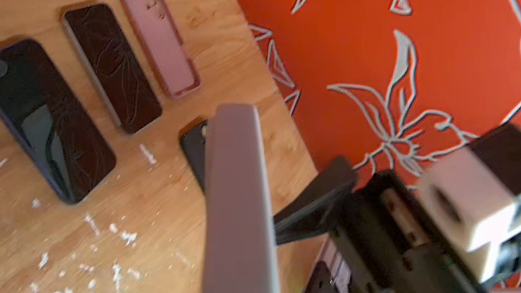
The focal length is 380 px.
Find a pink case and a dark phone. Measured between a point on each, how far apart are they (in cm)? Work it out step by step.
Pink case: at (147, 11), depth ~ 52.9 cm
Dark phone: at (18, 77), depth ~ 35.3 cm
Gap in the image plane ~ 12.5 cm
Depth gap = 52.9 - 35.3 = 17.6 cm
Distance = sqrt(gap in the image plane**2 + depth gap**2) = sqrt(12.5**2 + 17.6**2) = 21.6 cm
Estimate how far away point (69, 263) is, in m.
0.340
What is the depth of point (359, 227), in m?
0.264
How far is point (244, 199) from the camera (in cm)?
7.4
